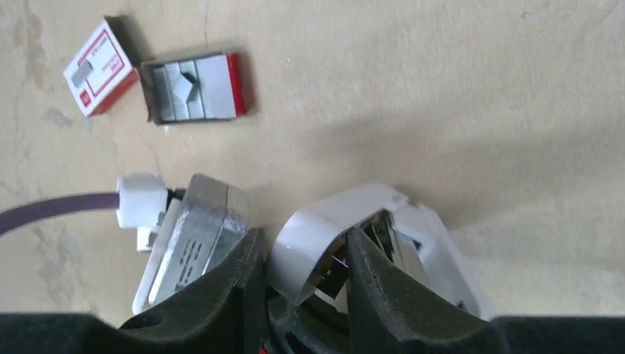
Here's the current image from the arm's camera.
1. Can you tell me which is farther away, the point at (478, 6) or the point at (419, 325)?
The point at (478, 6).
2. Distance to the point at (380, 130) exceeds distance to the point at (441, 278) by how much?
Approx. 4.9 cm.
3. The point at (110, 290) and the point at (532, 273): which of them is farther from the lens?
The point at (110, 290).
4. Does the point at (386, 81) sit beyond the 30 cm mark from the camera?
No.
